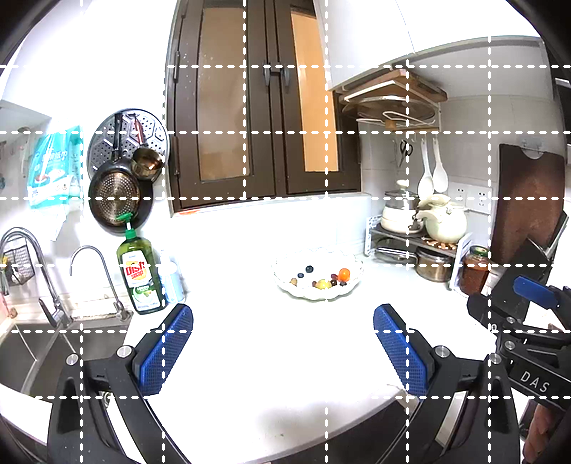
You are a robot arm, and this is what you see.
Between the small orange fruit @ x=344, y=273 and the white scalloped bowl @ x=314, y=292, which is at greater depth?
small orange fruit
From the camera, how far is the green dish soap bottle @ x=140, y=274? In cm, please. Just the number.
51.5
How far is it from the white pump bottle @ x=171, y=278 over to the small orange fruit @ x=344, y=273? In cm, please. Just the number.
52.2
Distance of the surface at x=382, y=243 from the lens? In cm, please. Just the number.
89.6
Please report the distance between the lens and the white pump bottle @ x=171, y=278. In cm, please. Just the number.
56.6
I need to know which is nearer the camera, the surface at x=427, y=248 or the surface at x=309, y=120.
surface at x=427, y=248
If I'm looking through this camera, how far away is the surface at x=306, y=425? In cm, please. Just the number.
25.4
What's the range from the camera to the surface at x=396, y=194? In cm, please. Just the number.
70.9
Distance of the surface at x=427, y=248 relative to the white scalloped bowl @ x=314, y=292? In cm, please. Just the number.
40.7
